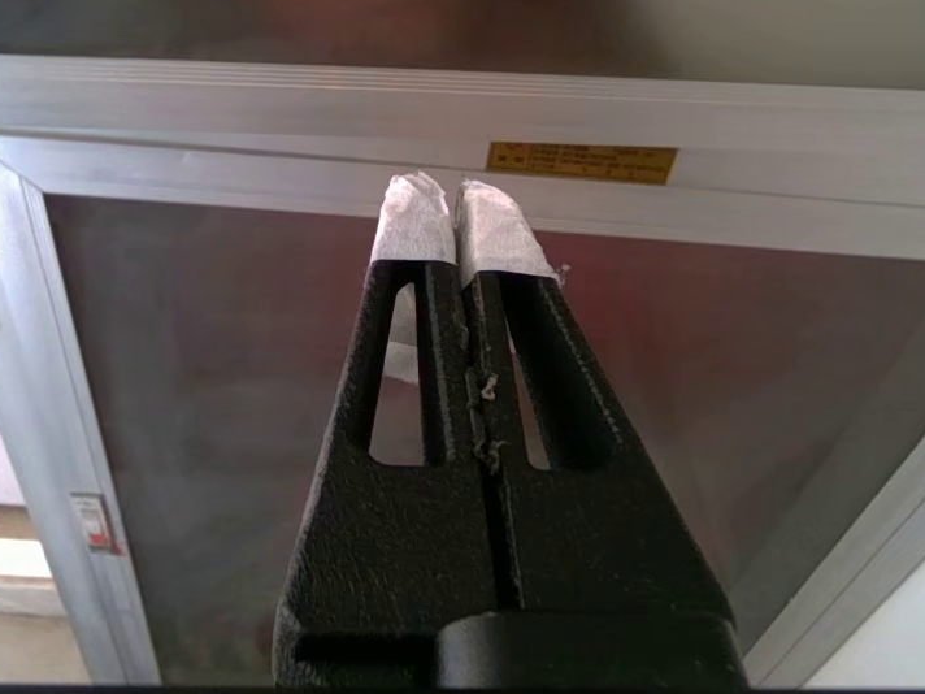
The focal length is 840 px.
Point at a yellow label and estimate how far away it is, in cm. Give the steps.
Pixel: (580, 161)
Edges: (487, 158), (673, 166)
Size in pixels = √((673 − 487)² + (166 − 158)²) = 186 px
Real size ≈ 8.9 cm
Distance = focal length × real size ÷ size in pixels = 840 × 8.9 ÷ 186 = 40.2 cm
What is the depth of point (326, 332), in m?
0.500
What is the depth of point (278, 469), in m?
0.596
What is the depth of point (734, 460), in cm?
55.4
